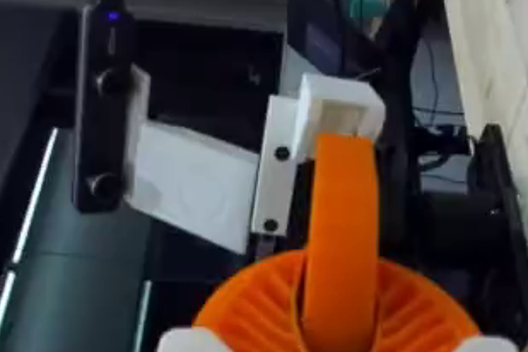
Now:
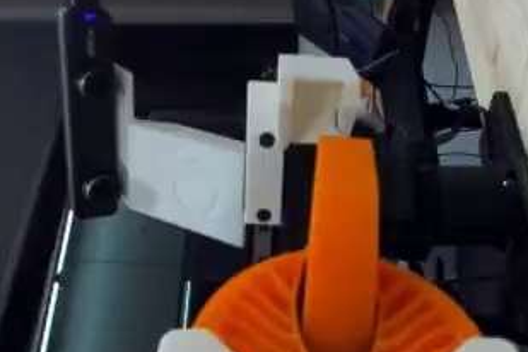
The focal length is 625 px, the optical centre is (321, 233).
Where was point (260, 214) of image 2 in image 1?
[267, 224]
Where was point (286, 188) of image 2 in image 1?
[294, 200]
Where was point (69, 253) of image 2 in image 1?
[28, 244]
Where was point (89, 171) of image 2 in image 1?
[96, 167]
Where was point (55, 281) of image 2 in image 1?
[10, 271]
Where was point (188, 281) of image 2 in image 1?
[149, 280]
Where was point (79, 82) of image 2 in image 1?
[97, 80]
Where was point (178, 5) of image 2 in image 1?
[162, 4]
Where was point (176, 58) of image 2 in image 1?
[156, 57]
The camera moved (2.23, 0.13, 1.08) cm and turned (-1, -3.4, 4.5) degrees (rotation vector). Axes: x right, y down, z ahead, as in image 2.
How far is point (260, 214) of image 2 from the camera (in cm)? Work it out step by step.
Same point in image 1: (267, 224)
Lens distortion: small
Without the rotation = (267, 224) rotated by (1, 3.4, -4.5) degrees = (303, 216)
Shift in x = 303 - 260 = 43 px
Pixels from centre = 303 - 321 = -18 px
Depth = (focal length × move right - pixels from centre × move ahead) / shift = (625 × 2.23 - (-18) × 1.08) / 43 = (1393.75 - (-19.44)) / 43 = 1413.19 / 43 = 32.9 cm
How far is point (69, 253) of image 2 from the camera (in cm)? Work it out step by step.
Same point in image 1: (28, 244)
Lens distortion: small
Without the rotation = (28, 244) rotated by (1, 3.4, -4.5) degrees = (73, 254)
Shift in x = 73 - 69 = 4 px, too small to triangulate
Depth ≈ 332.2 cm
